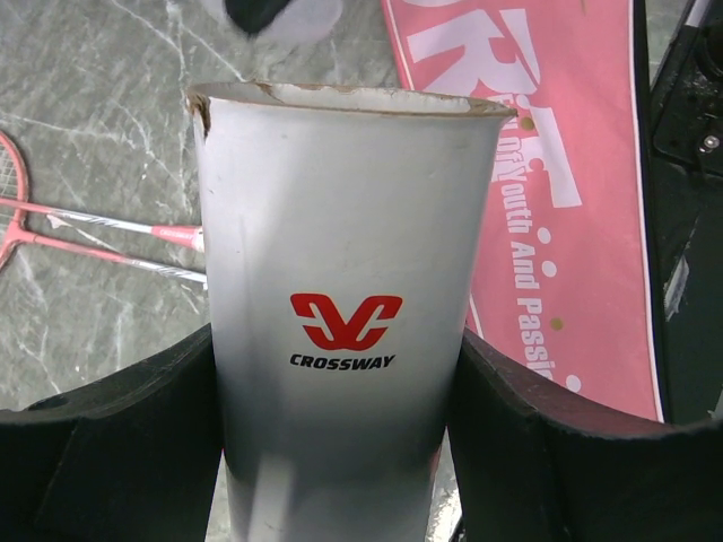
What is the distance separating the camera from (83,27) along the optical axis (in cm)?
43.8

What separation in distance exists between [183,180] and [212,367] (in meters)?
0.316

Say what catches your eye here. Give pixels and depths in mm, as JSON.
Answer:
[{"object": "white tube", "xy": [345, 226], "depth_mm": 74}]

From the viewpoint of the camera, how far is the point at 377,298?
0.081 meters

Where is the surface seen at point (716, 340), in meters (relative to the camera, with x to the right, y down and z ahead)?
(0.248, 0.046, 0.304)

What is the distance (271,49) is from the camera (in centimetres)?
40.3

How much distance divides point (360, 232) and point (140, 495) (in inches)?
2.40

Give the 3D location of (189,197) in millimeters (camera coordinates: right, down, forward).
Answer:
(-149, -67, 383)

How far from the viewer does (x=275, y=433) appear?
96 mm

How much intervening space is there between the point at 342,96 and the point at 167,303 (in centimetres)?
30.2

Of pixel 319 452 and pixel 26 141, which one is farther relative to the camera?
pixel 26 141

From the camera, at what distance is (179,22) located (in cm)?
42.4

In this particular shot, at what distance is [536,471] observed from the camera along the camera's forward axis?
0.067 metres

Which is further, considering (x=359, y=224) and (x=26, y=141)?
(x=26, y=141)

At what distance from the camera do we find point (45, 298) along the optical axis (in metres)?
0.381

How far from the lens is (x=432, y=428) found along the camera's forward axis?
0.109 meters

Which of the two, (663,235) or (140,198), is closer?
(663,235)

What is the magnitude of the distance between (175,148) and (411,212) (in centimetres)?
37.9
